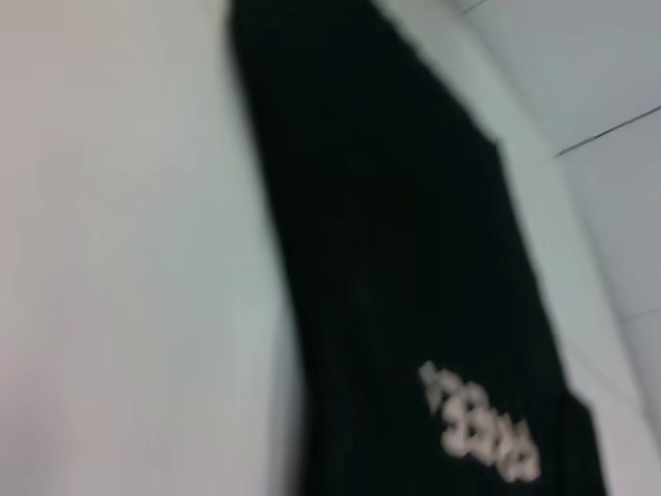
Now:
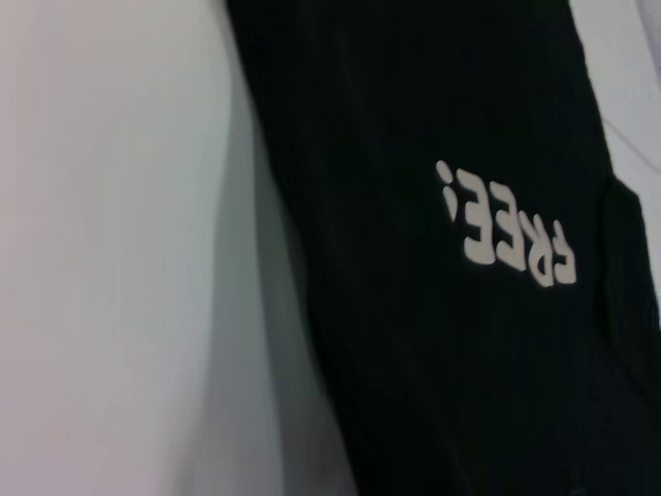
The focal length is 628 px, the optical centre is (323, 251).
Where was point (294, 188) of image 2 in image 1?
[319, 377]
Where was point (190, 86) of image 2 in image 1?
[254, 295]
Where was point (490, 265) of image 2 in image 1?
[462, 458]
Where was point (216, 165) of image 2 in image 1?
[266, 355]
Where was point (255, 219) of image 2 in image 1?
[289, 399]
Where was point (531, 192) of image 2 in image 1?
[500, 394]
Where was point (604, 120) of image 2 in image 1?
[564, 333]
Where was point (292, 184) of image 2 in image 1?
[318, 374]
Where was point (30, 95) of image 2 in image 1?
[158, 300]
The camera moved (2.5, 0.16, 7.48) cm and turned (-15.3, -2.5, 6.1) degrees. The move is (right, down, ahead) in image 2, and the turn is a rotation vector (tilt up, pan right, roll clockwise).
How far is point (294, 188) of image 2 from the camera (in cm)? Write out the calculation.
Match in image 1: (319, 377)
Lens distortion: small
Corrected for the turn = (319, 377) rotated by (15.3, 2.5, -6.1) degrees = (351, 206)
Disparity in x = 351 - 294 = 57 px
Pixels from centre = 351 - 323 = 28 px
Depth = (focal length × move right - pixels from centre × move ahead) / disparity = (628 × 2.5 - 28 × 7.48) / 57 = (1570 - 209.44) / 57 = 1360.56 / 57 = 23.9 cm
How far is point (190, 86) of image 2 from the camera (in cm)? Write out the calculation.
Match in image 1: (254, 295)
Lens distortion: small
Corrected for the turn = (254, 295) rotated by (15.3, 2.5, -6.1) degrees = (277, 132)
Disparity in x = 277 - 190 = 87 px
Pixels from centre = 277 - 323 = -46 px
Depth = (focal length × move right - pixels from centre × move ahead) / disparity = (628 × 2.5 - (-46) × 7.48) / 87 = (1570 - (-344.08)) / 87 = 1914.08 / 87 = 22.0 cm
